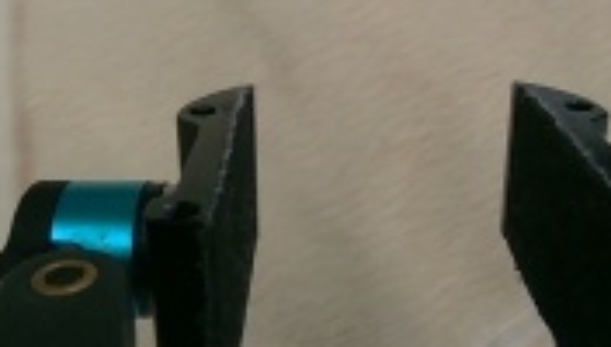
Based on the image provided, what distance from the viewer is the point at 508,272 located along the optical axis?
17.1 centimetres

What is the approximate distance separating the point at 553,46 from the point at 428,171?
5.1cm

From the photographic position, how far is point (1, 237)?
17.2 centimetres

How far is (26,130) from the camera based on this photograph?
0.185 metres

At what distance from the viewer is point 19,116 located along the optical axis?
0.186 m

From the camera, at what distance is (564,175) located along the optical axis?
8.8 cm

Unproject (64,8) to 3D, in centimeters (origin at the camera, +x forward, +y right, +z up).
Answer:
(20.1, -6.5, 4.5)

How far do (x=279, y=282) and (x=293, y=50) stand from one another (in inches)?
2.45

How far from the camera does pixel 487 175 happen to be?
0.595 ft

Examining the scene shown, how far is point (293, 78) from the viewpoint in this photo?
19.2 centimetres

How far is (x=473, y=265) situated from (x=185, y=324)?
10.8 cm

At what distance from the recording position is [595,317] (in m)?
0.081

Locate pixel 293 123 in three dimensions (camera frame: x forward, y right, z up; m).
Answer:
(0.186, -0.003, 0.013)

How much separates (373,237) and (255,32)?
6.4cm

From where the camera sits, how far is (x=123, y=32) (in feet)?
0.648

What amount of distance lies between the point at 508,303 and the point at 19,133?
12.2 centimetres

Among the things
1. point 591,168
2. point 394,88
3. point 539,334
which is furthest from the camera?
point 394,88

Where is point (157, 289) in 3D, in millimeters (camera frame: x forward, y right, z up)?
(76, -15, -11)

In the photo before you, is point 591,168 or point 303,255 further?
point 303,255

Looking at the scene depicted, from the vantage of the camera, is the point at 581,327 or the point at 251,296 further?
the point at 251,296

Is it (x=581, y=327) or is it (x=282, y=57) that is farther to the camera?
(x=282, y=57)

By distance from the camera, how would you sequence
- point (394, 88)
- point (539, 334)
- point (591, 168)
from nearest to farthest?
point (591, 168) → point (539, 334) → point (394, 88)

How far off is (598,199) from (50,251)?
0.057m
